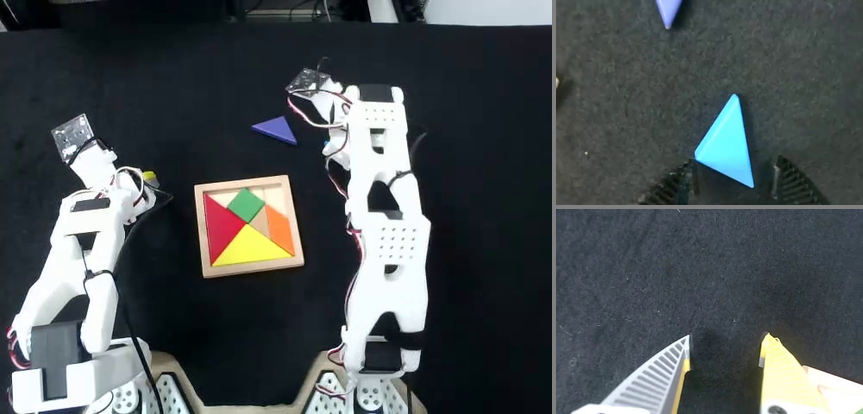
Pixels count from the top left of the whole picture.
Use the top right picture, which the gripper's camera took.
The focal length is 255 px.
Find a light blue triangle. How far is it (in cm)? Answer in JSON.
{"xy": [727, 144], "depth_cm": 12.0}
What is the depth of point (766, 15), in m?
0.110
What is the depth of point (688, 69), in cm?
11.5
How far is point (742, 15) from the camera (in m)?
0.109
